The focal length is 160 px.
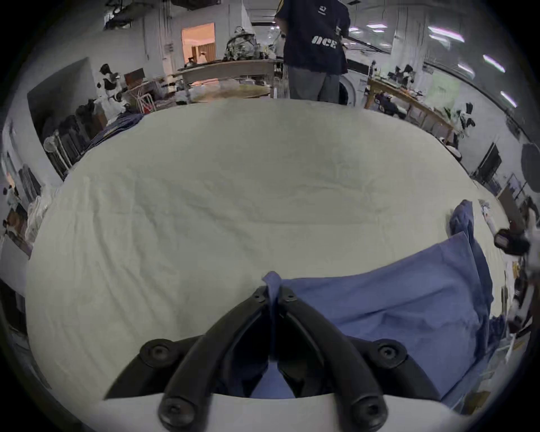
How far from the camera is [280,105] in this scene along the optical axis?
1.622 ft

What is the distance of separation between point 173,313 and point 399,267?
10.85 inches

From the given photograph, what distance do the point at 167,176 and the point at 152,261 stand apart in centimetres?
16.3

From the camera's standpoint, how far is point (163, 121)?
42.0cm

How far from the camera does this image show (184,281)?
0.157m

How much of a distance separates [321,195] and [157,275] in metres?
0.257

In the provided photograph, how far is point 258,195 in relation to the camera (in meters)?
0.235

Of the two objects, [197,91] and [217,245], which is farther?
[197,91]

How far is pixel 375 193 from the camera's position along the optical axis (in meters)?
0.254

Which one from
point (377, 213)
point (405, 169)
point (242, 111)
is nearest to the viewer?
point (377, 213)

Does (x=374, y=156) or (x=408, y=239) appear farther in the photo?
(x=374, y=156)

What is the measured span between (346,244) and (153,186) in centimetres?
32.6

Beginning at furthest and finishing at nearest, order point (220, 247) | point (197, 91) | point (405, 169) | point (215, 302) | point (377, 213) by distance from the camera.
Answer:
point (197, 91) → point (405, 169) → point (377, 213) → point (220, 247) → point (215, 302)

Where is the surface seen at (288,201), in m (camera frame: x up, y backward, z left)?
(0.022, -0.231, -0.027)

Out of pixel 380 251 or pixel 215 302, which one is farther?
pixel 380 251

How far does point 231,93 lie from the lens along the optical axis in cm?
111.2

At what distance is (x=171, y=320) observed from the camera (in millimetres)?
131

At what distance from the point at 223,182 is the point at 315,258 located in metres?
0.179

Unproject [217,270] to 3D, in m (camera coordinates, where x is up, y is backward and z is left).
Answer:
(-0.061, -0.170, 0.060)

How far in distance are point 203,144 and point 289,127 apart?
0.223 metres

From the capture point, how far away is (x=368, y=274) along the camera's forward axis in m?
0.153

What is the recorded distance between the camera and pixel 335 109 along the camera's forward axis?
0.531 meters

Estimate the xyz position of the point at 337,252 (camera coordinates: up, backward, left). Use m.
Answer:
(-0.046, -0.190, -0.085)
